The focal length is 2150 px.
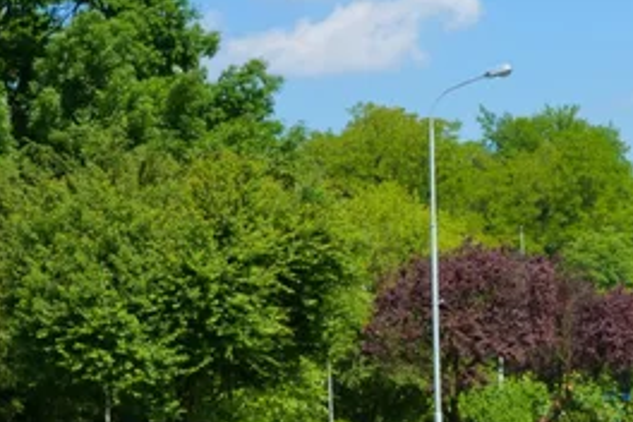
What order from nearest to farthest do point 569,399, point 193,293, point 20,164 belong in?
point 193,293 < point 20,164 < point 569,399

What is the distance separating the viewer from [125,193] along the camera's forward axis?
48.6m

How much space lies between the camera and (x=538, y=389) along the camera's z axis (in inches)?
2653

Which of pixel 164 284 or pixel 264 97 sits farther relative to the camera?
pixel 264 97

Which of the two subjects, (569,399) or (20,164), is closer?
(20,164)

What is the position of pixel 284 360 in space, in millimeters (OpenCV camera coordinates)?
(-702, 3245, 46664)

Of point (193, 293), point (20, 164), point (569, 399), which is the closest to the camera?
point (193, 293)

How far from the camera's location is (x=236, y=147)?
2457 inches

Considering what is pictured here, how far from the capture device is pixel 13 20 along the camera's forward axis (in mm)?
62217

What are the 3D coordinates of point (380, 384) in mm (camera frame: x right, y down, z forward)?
(2009, 5519, 68233)

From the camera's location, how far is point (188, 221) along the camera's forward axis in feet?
151

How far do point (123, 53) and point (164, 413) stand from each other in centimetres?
1738

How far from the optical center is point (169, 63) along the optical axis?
64.6m

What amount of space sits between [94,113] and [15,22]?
3650 mm

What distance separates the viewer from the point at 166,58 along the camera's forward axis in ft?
212

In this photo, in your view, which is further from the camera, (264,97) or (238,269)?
(264,97)

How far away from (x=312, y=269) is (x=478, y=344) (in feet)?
49.2

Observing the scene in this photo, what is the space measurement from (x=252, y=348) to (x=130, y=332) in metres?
2.59

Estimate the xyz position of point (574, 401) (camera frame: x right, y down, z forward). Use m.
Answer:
(8.84, 6.54, 73.35)

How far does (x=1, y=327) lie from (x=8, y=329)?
27 centimetres

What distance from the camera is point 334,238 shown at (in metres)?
46.6

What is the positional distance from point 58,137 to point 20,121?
4.64 m

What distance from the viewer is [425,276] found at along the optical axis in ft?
205
